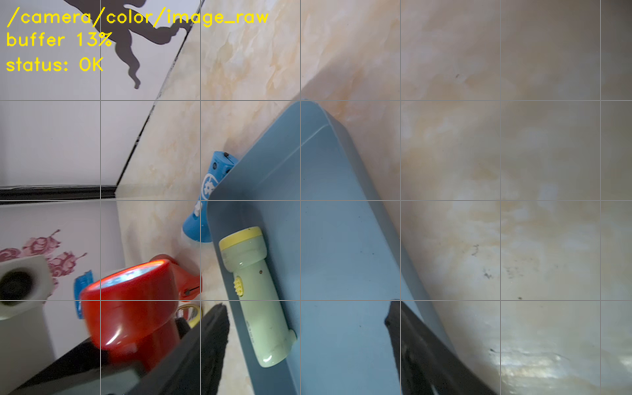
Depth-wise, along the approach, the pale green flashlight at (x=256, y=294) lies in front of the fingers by 9 cm.
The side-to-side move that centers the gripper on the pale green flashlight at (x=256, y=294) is 5 cm left.
